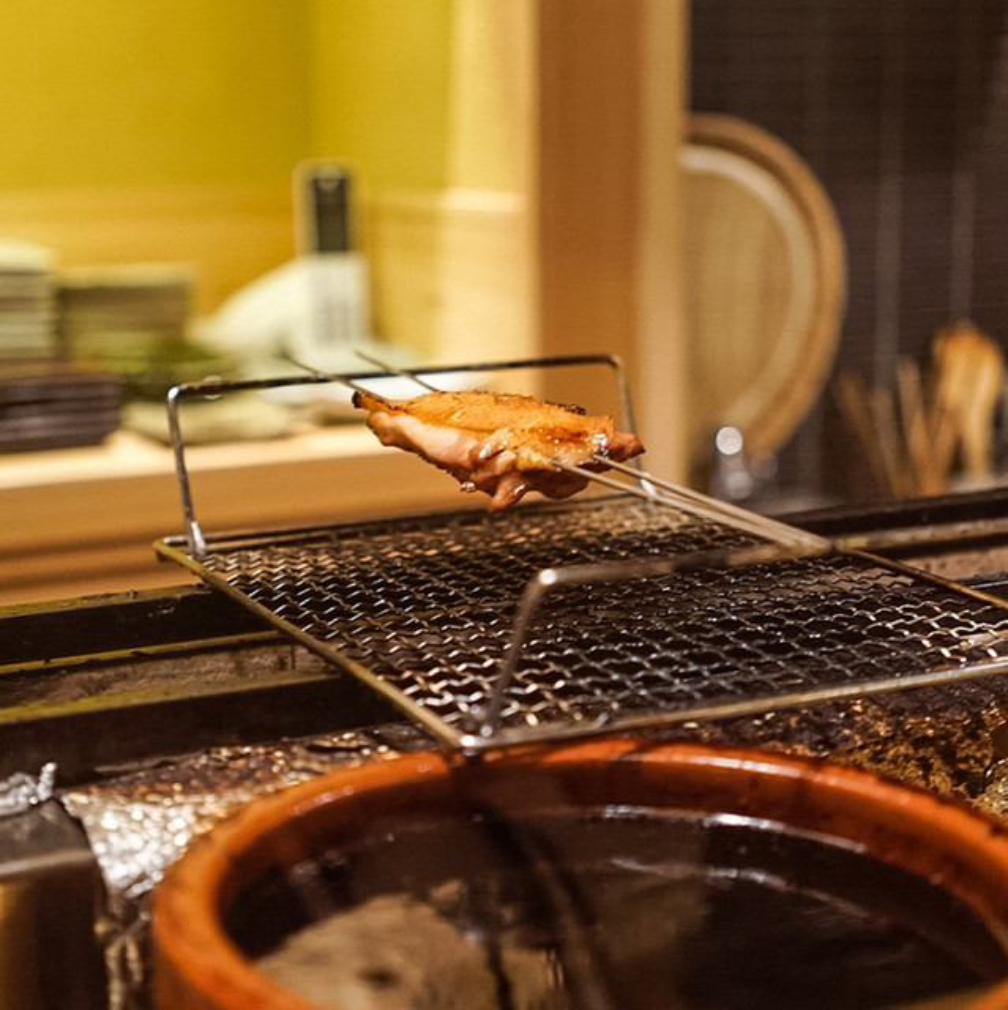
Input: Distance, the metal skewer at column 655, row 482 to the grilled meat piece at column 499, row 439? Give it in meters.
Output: 0.119
